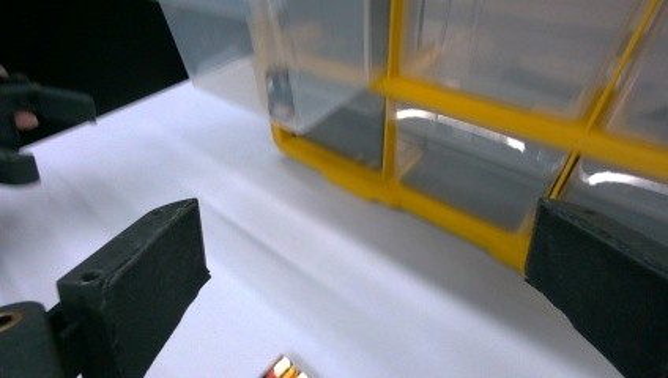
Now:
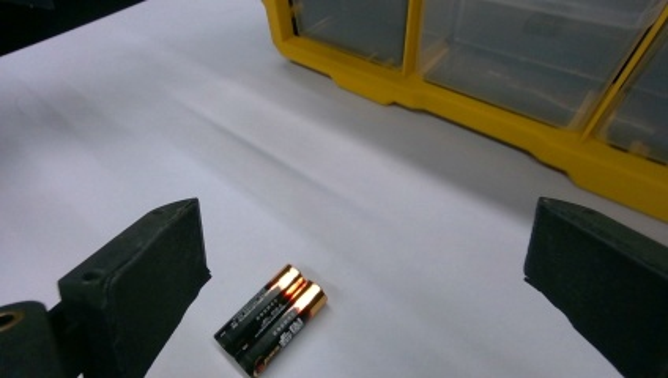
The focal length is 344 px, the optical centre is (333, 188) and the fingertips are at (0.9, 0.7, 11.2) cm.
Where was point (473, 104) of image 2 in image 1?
[441, 208]
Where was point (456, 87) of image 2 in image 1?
[427, 192]
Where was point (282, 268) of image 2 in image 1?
[277, 358]
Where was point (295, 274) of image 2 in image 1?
[287, 364]
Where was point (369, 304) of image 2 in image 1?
out of view
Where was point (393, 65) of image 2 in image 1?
[375, 169]
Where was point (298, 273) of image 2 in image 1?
[289, 362]
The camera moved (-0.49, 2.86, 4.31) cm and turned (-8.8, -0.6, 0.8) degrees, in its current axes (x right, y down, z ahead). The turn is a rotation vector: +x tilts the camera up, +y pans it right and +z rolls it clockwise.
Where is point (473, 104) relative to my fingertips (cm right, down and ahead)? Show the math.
Same point in image 1: (441, 208)
Lens distortion: small
Corrected for the turn = (441, 208) rotated by (8.8, 0.6, -0.8) degrees = (445, 153)
Disparity in y = 153 - 104 = 49 px
Pixels from centre = 153 - 188 = -35 px
Depth = (focal length × move down - pixels from centre × move ahead) / disparity = (344 × 2.86 - (-35) × 4.31) / 49 = (983.84 - (-150.85)) / 49 = 1134.69 / 49 = 23.2 cm
Right of the camera = (x - centre x) × depth / focal length = (473 - 333) × 23.2 / 344 = 9.4 cm
Down from the camera = (y - centre y) × depth / focal length = (104 - 188) × 23.2 / 344 = -5.7 cm
From the fingertips = (right, down, depth) - fingertips = (9.4, -5.7, 23.2) - (0.9, 0.7, 11.2) = (8.5, -6.4, 12.0) cm
Between the fingers? no
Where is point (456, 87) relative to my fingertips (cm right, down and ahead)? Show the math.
Same point in image 1: (427, 192)
Lens distortion: small
Corrected for the turn = (427, 192) rotated by (8.8, 0.6, -0.8) degrees = (432, 137)
Disparity in y = 137 - 87 = 50 px
Pixels from centre = 137 - 188 = -51 px
Depth = (focal length × move down - pixels from centre × move ahead) / disparity = (344 × 2.86 - (-51) × 4.31) / 50 = (983.84 - (-219.81)) / 50 = 1203.65 / 50 = 24.1 cm
Right of the camera = (x - centre x) × depth / focal length = (456 - 333) × 24.1 / 344 = 8.6 cm
Down from the camera = (y - centre y) × depth / focal length = (87 - 188) × 24.1 / 344 = -7.1 cm
From the fingertips = (right, down, depth) - fingertips = (8.6, -7.1, 24.1) - (0.9, 0.7, 11.2) = (7.7, -7.8, 12.9) cm
Between the fingers? no
